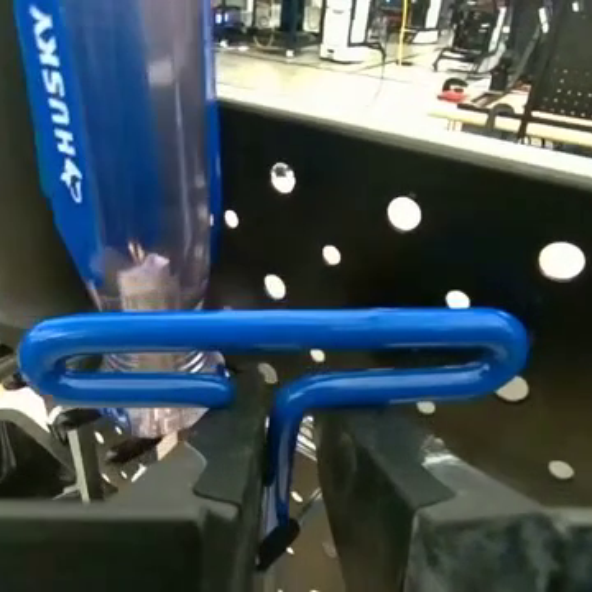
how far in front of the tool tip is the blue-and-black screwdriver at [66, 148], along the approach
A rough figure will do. Looks like 2 cm.
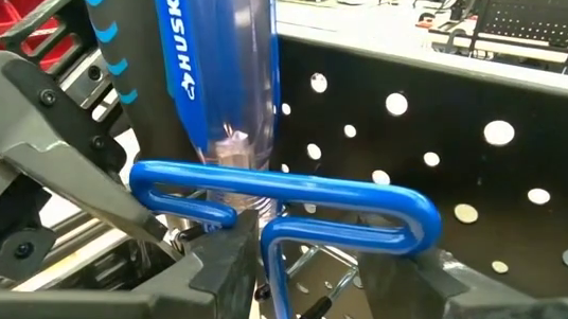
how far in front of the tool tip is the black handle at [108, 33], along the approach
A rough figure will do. Looks like 3 cm.
